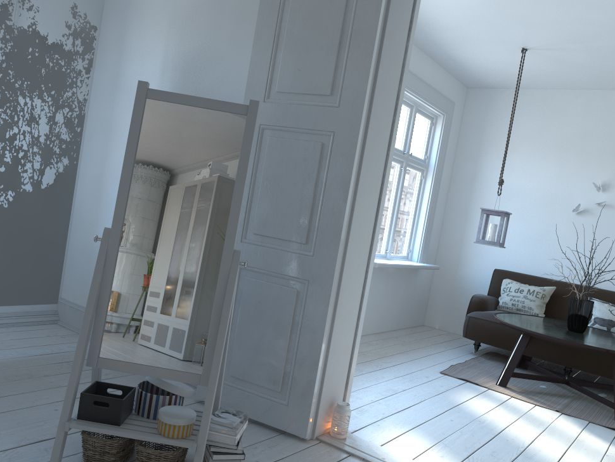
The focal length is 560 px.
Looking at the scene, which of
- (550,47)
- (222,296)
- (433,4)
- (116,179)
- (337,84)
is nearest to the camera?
(222,296)

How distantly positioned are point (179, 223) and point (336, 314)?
933 millimetres

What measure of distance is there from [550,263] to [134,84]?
4479mm

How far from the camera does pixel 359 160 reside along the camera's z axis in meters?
2.69

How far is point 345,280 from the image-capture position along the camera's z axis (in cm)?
274

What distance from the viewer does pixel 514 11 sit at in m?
4.23

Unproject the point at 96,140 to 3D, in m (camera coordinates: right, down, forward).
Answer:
(-1.48, -0.63, 3.94)

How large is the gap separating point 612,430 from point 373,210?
7.86ft

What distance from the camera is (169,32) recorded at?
11.7 feet

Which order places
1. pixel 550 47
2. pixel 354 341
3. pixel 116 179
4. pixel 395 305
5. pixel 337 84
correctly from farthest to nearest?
pixel 395 305 > pixel 550 47 > pixel 116 179 > pixel 354 341 > pixel 337 84

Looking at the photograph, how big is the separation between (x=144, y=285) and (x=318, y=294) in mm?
845

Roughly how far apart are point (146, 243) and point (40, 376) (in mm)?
1284

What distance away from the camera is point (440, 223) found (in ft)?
21.5

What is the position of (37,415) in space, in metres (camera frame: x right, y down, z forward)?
(-1.20, 0.82, 2.47)

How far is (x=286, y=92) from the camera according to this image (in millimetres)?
2799

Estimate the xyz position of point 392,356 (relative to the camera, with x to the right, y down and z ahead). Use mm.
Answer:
(726, 1072, 4768)

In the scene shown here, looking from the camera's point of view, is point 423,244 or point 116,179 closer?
point 116,179

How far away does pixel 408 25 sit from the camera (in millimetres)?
2870

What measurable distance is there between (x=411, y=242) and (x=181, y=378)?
429 centimetres

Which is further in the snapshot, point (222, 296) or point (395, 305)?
point (395, 305)

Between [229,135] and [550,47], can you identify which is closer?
[229,135]

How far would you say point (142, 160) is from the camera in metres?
2.23

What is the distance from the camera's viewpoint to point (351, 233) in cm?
271
